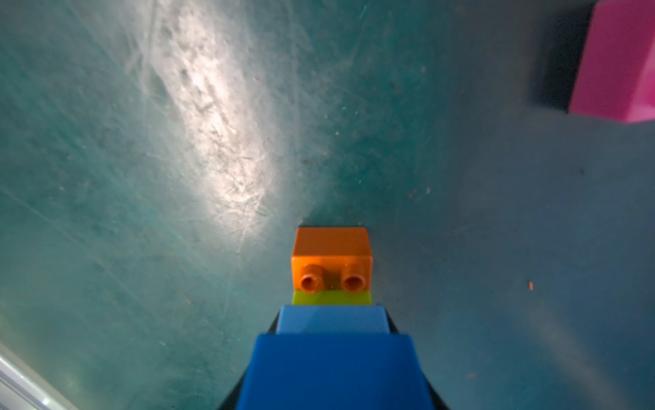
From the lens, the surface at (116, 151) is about 8.9 centimeters away.
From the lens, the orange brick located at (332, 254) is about 8.6 centimeters away.
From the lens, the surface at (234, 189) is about 9.5 centimeters away.
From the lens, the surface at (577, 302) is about 12.3 centimeters away.
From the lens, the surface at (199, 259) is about 11.1 centimeters away.
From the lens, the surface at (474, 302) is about 12.3 centimeters away.
